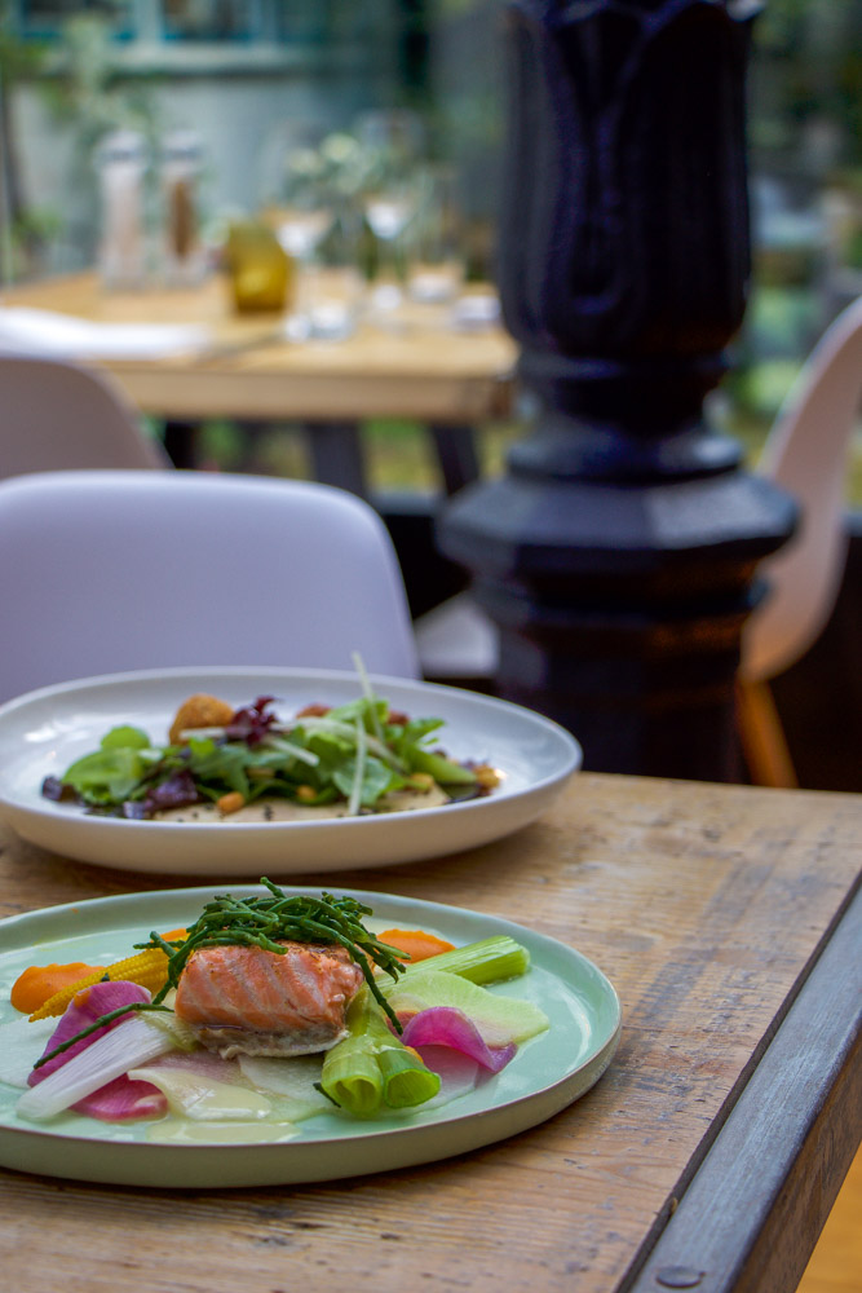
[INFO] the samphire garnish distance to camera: 37.6 inches
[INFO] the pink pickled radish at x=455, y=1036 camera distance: 36.5 inches
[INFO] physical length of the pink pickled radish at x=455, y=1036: 1.6 inches
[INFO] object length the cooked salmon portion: 2.6 inches
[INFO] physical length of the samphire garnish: 4.0 inches
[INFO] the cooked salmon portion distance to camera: 36.3 inches
